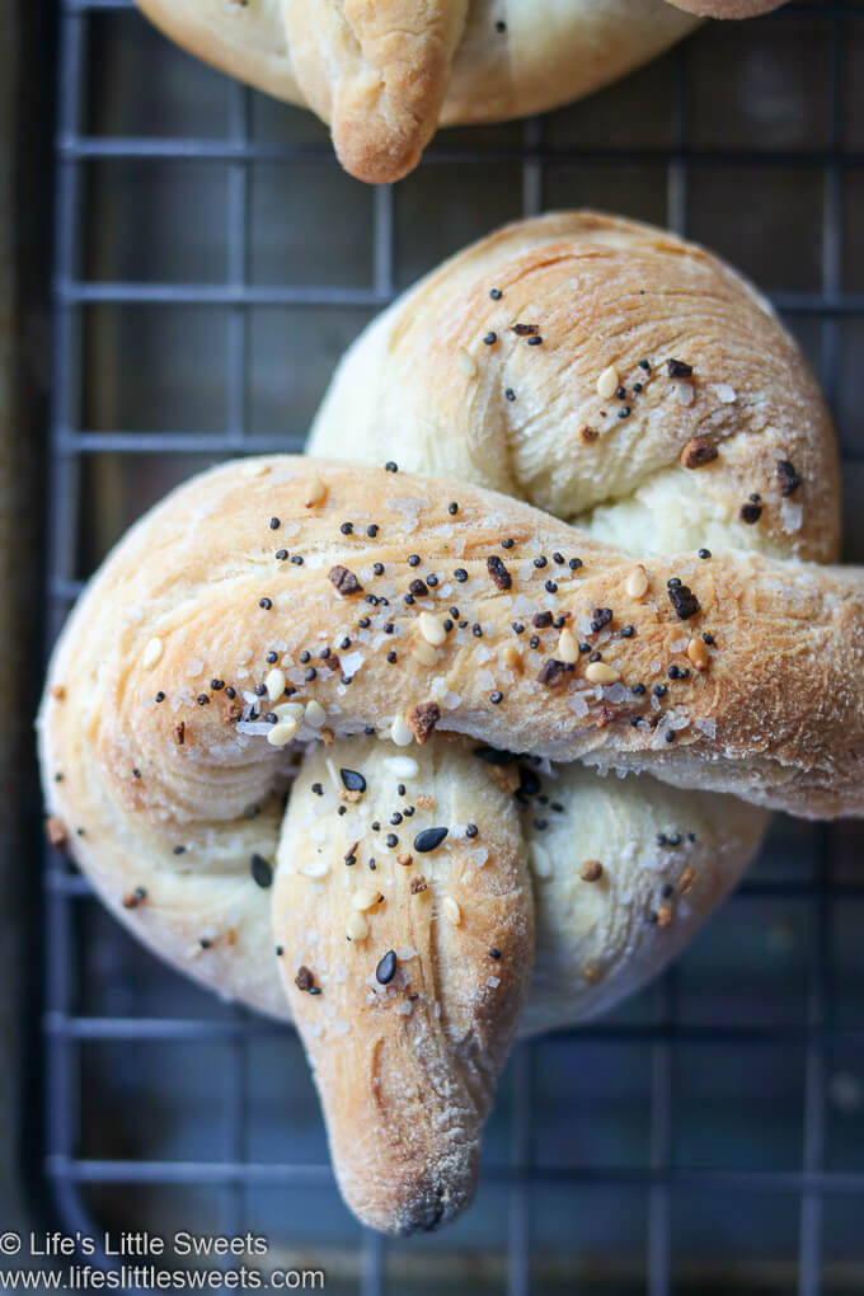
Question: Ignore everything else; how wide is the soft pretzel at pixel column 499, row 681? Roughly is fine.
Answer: about 85 millimeters

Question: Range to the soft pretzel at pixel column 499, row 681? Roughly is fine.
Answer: about 135 millimeters

